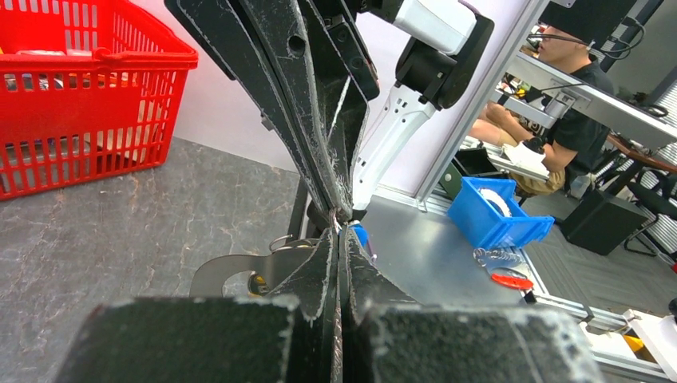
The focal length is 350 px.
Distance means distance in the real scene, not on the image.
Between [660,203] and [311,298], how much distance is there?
3.985m

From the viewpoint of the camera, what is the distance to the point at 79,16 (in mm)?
655

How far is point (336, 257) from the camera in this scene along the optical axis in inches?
4.26

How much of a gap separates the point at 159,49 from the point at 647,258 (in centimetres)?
401.7

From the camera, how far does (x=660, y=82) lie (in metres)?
3.740

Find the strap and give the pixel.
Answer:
[239, 271]

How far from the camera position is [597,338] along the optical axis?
2.349 ft

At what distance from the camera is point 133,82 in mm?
523

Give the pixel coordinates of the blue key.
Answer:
(361, 234)

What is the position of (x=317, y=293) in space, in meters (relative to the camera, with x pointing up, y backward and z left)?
(-0.023, -0.080, 0.006)

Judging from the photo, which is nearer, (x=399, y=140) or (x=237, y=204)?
(x=399, y=140)

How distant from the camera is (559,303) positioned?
0.736m

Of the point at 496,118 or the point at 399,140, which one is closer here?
the point at 399,140

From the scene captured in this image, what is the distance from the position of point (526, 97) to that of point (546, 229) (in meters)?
0.341

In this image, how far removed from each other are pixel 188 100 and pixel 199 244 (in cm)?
36.6

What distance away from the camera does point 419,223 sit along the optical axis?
0.838 m

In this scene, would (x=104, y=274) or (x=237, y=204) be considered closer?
(x=104, y=274)

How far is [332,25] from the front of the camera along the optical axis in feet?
0.576

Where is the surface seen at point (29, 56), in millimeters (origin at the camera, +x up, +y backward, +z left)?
(161, -403, 371)
